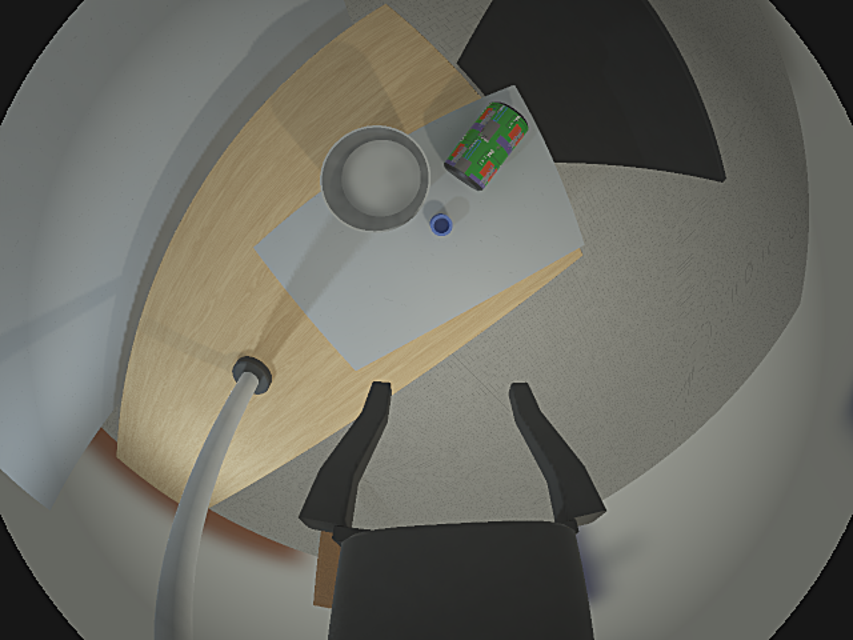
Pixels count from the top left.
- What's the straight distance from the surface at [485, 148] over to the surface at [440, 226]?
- 14 cm
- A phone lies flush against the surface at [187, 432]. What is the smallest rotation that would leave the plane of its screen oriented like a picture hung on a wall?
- 90 degrees
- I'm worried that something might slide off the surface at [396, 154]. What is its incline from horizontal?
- 1 degree
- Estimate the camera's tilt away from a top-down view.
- 29 degrees
